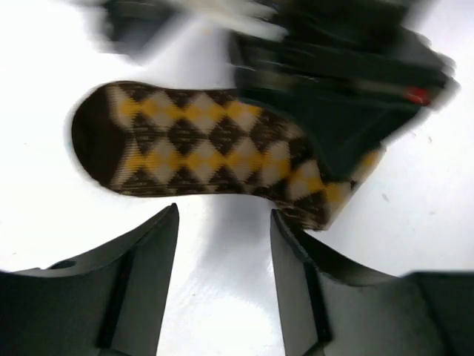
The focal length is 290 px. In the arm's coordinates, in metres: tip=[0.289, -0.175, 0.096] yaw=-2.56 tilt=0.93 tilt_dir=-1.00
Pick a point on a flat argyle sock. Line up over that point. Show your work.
Flat argyle sock: pixel (200, 141)
Going straight down, the gripper lands at: (228, 207)
Error right in the image ≈ -0.022 m
Error up in the image ≈ 0.053 m
Image right, in the arm's axes = (cos(yaw), sin(yaw)) = (cos(-2.56), sin(-2.56)) = (-0.836, -0.549)
Image up, in the arm's axes = (-sin(yaw), cos(yaw)) = (0.549, -0.836)
Move = error right × image right + error up × image up = -0.022 × (-0.836, -0.549) + 0.053 × (0.549, -0.836) = (0.047, -0.032) m
New position = tip + move = (0.289, -0.175) + (0.047, -0.032) = (0.336, -0.207) m
Distance to move = √(0.047² + (-0.032)²) = 0.057 m
Lined up already (within 0.02 m)? 0.057 ≥ 0.02, so no
